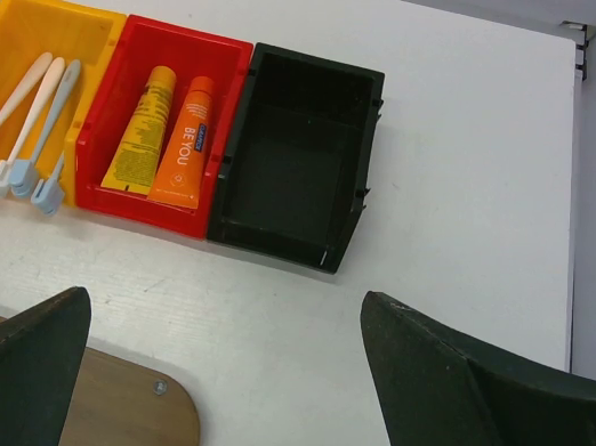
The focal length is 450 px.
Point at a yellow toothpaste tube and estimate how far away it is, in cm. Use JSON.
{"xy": [143, 131], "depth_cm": 42.0}
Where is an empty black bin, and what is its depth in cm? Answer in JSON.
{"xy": [305, 167], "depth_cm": 45.5}
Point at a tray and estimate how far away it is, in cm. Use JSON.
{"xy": [139, 427], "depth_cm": 35.7}
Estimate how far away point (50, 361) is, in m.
0.117
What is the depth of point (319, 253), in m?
0.392
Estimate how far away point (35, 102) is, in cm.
43.8
